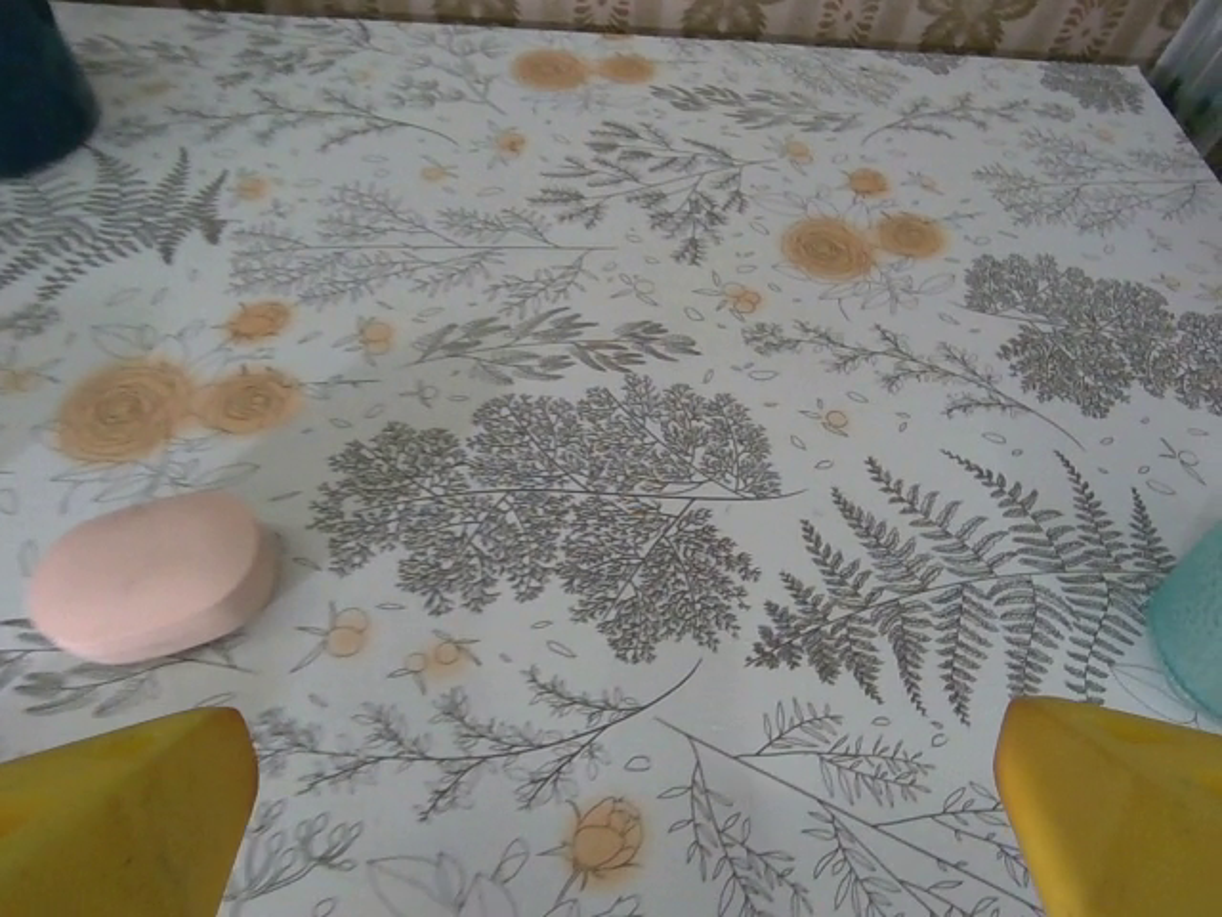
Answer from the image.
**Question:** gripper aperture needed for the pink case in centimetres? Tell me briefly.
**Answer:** Best guess: 4.3 centimetres.

